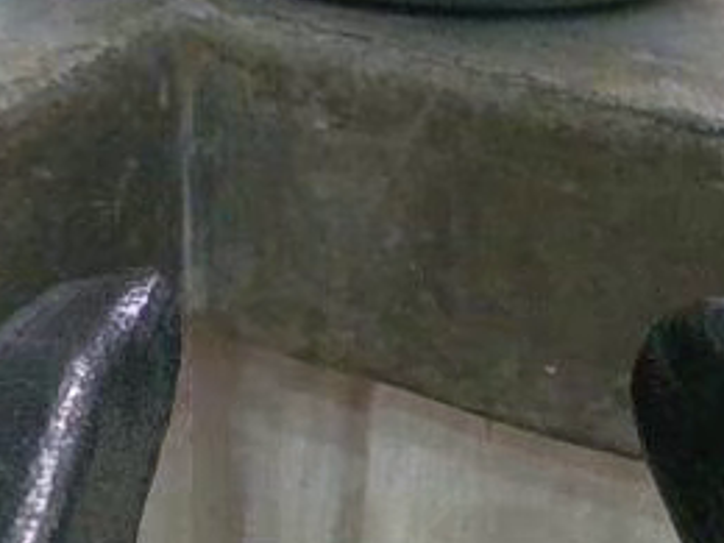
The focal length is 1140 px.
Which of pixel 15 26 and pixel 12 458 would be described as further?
pixel 15 26

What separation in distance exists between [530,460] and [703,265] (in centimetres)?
7.9

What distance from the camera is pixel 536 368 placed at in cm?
22.9

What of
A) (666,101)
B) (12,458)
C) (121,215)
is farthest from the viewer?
(121,215)

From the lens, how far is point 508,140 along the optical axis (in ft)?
0.671

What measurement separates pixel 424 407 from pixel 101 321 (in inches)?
7.19

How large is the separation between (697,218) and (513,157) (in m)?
0.034

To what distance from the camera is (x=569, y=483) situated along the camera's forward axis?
26.4 centimetres

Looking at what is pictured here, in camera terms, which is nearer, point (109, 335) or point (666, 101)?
point (109, 335)

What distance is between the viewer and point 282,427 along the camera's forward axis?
28.2 centimetres

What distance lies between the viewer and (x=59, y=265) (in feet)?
0.663

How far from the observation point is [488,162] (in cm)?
20.8

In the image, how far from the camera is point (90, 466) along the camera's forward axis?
72 mm

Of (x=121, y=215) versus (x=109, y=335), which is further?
(x=121, y=215)

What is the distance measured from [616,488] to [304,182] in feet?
0.333

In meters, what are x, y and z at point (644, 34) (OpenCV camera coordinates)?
(0.055, -0.046, 0.221)

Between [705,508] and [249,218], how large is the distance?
6.21 inches

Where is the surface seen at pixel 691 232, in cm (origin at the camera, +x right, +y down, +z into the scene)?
(5.7, -0.7, 19.8)

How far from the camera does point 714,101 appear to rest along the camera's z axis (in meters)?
0.195

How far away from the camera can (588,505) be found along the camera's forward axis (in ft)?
0.875

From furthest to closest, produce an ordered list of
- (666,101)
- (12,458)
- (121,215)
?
(121,215) → (666,101) → (12,458)

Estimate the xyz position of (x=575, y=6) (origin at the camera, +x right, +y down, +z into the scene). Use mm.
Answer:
(43, -53, 228)

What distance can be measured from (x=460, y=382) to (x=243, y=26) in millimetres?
86
